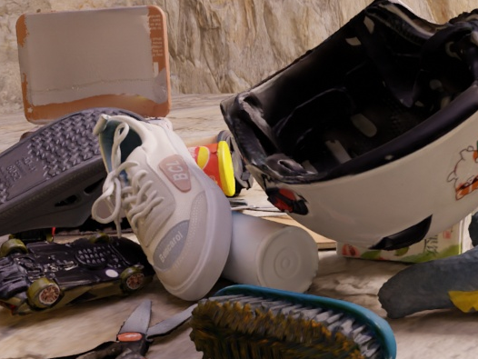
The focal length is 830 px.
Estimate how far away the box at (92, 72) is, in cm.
99.2
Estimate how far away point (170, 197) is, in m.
0.707
